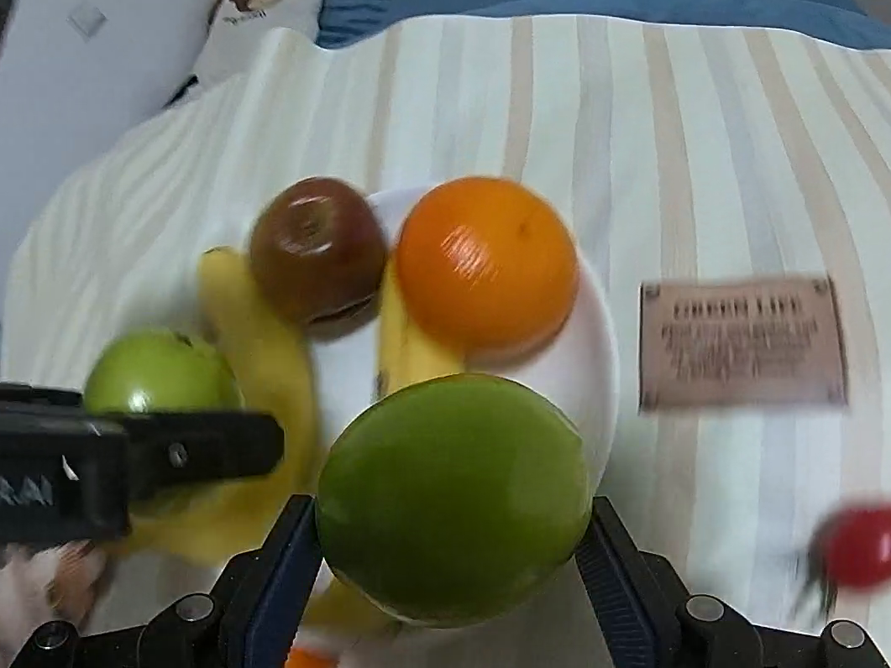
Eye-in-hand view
Width-wise, the orange at pixel (485, 258) comes in at 0.067 m.
Of the orange at pixel (485, 258) and the brown fruit at pixel (317, 242), the one in front from the camera's view is the orange.
